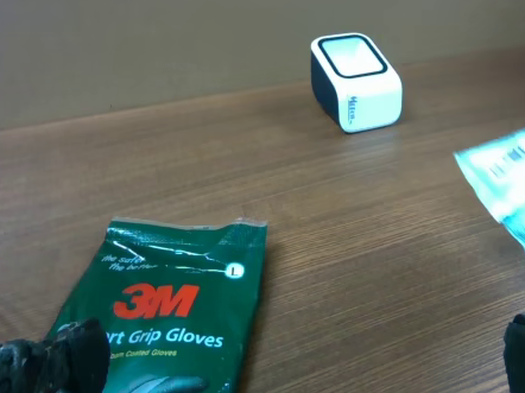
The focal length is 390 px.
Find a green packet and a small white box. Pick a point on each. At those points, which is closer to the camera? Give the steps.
Green packet: at (169, 285), depth ≈ 28.0 cm
Small white box: at (356, 82), depth ≈ 46.2 cm
Comparison: 28.0 < 46.2
Answer: green packet
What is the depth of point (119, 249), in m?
0.309
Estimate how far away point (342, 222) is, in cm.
35.5
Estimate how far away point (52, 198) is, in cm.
39.3
